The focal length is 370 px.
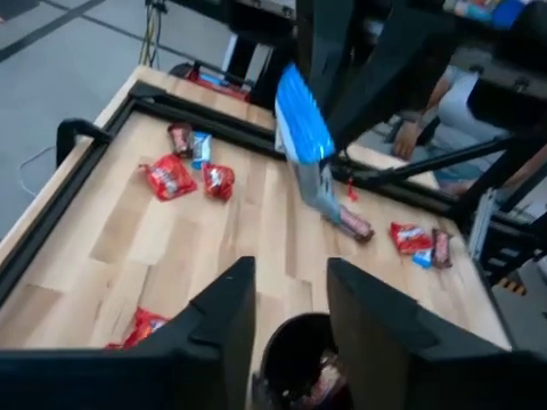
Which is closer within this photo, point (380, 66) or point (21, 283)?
point (380, 66)

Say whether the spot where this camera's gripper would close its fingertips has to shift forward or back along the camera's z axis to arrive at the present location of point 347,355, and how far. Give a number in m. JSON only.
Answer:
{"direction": "back", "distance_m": 0.022}

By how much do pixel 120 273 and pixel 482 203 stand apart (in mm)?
720

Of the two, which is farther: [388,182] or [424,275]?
[388,182]

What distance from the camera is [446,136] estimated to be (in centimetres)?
144.1

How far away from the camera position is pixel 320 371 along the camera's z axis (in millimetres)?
392

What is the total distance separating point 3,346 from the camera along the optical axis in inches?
13.61

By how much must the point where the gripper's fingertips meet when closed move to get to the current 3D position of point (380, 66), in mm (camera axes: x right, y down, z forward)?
(40, -80, 53)

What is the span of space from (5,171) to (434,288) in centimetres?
164.6

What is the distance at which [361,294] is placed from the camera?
0.265 ft

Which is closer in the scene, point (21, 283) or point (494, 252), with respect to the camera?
point (21, 283)

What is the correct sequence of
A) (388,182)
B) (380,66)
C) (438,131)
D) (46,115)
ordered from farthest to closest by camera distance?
(46,115)
(438,131)
(388,182)
(380,66)

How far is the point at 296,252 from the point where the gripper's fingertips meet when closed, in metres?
0.48

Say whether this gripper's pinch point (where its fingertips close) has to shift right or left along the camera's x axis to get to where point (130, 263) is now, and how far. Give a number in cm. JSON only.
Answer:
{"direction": "left", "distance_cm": 18.9}

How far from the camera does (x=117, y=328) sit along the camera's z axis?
0.40 m

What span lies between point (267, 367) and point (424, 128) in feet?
4.49

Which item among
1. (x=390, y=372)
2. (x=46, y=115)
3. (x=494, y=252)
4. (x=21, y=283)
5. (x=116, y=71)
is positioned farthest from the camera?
(x=116, y=71)

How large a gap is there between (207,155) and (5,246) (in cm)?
34.1

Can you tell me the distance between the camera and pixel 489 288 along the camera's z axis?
714mm

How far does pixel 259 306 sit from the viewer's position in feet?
1.61

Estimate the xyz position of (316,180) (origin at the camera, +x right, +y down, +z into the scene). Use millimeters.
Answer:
(16, -9, 137)

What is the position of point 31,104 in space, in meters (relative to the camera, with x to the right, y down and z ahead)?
(-1.231, -0.513, 1.819)

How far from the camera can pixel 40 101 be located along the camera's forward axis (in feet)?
6.09

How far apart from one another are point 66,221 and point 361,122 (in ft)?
1.42

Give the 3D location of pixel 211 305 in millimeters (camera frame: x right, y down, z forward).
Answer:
(-12, 20, 72)

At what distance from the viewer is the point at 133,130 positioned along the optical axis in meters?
0.65

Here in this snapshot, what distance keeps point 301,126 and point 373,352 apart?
0.07 metres
